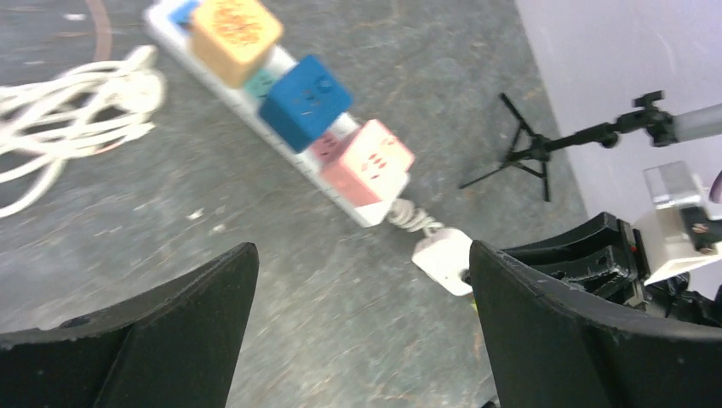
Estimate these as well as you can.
Input: How far is the plug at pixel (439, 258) from the closed-fingertip point along each camera axis (x right, y down, z forward)? Report x, y, z in centimetres, measured from the fingertips.
Output: (6.9, 3.1, 19.2)
